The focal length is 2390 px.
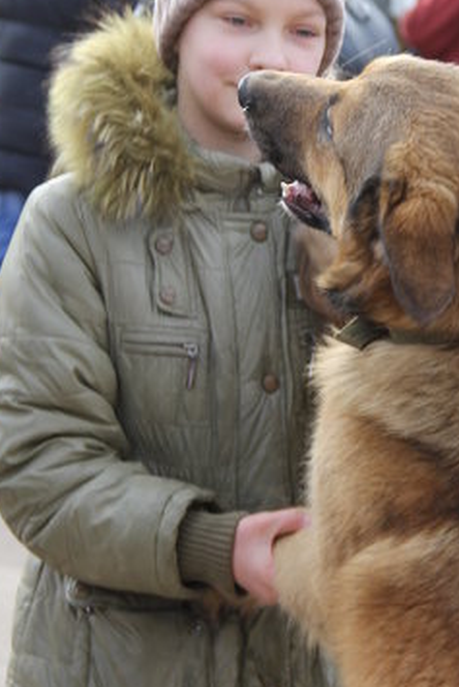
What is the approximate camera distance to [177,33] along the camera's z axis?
3.03 meters

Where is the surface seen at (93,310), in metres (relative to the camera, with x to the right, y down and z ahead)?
(-0.16, -0.04, 2.86)

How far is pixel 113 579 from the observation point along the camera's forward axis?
2.79 m

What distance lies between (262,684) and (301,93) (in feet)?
2.36

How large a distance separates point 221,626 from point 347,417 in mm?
388

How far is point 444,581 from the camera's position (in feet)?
8.13

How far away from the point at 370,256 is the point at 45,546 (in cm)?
54

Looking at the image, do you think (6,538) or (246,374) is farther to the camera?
(6,538)

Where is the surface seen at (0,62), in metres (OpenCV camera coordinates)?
(-0.83, -1.02, 8.78)

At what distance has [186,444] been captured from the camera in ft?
9.54

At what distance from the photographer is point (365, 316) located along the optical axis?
2.68m

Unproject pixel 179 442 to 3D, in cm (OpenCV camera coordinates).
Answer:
(-6, 12, 291)

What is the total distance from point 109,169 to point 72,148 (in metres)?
0.09

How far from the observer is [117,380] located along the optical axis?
289 centimetres

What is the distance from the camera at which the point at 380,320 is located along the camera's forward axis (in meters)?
2.66

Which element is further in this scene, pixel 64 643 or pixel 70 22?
pixel 70 22

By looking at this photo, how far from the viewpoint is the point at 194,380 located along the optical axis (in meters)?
2.88

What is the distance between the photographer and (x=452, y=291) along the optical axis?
8.38 ft

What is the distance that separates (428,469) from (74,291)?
53 centimetres

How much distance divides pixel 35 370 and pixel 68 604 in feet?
1.00

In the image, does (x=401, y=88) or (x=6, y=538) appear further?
(x=6, y=538)
